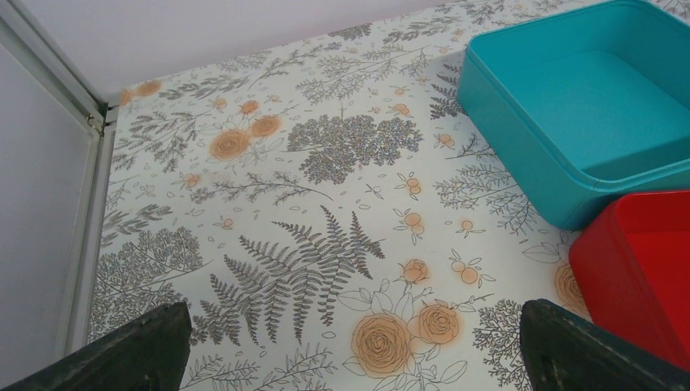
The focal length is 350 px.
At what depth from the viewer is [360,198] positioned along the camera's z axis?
0.991 ft

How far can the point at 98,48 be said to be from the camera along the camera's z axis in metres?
0.400

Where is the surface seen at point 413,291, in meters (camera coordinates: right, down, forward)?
(0.048, 0.069, 0.252)

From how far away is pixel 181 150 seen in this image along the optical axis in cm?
35.6

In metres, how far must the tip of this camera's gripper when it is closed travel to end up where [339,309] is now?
0.162

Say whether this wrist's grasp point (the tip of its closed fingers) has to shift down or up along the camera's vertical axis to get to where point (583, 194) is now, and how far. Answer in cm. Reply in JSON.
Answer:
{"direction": "up", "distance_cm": 3.5}

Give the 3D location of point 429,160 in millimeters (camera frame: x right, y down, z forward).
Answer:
(75, -31, 319)

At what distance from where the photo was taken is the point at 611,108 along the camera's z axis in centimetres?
33.1

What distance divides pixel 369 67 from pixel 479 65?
0.139 meters

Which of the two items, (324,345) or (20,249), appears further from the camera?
(20,249)

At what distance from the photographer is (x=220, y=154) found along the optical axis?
348 millimetres

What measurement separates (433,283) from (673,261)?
0.540 feet

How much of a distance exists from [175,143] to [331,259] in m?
0.214

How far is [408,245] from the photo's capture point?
0.897ft

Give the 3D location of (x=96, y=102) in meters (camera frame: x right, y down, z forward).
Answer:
(-0.314, -0.116, 0.438)

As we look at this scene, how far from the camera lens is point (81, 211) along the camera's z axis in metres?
0.365

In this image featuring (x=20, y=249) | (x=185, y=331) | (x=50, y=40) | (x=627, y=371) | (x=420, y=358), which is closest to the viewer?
(x=627, y=371)

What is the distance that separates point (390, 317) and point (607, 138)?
25.2 cm

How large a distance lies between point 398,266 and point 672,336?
153 mm

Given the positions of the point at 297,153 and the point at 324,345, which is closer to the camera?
the point at 324,345

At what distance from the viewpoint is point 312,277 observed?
0.266 m

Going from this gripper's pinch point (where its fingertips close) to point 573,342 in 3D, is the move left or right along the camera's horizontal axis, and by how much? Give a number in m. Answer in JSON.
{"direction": "right", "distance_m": 0.045}

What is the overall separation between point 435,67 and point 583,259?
0.252 m

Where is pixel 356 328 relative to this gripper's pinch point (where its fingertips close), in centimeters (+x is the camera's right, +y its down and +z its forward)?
(0.5, 5.8, 14.6)

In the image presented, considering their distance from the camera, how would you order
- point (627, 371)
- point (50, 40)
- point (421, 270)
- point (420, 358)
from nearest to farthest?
point (627, 371), point (420, 358), point (421, 270), point (50, 40)

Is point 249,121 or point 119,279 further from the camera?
point 249,121

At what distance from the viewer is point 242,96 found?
396 millimetres
